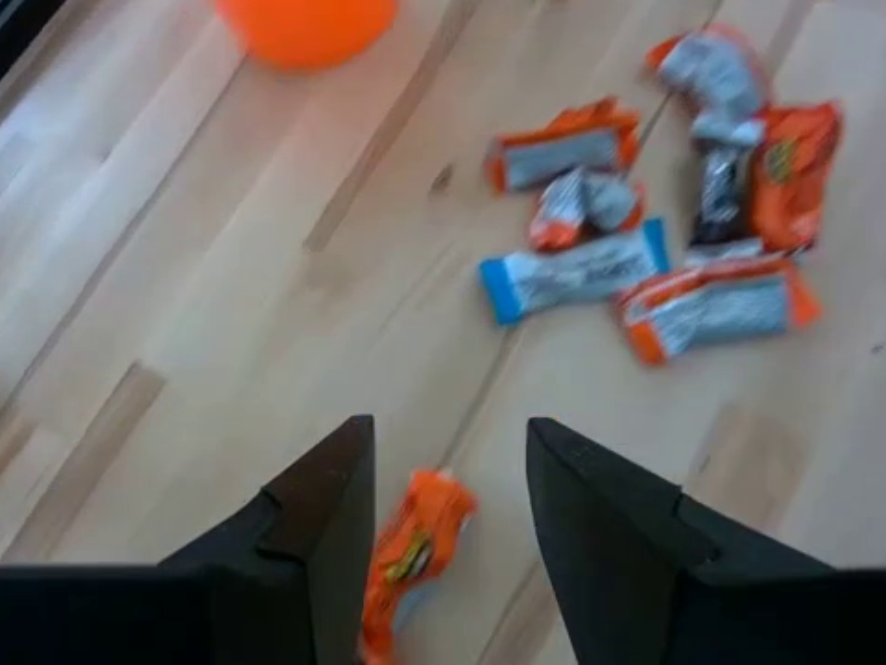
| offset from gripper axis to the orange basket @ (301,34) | Left 6 cm / up 10 cm |
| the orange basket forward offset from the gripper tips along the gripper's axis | 25 cm |
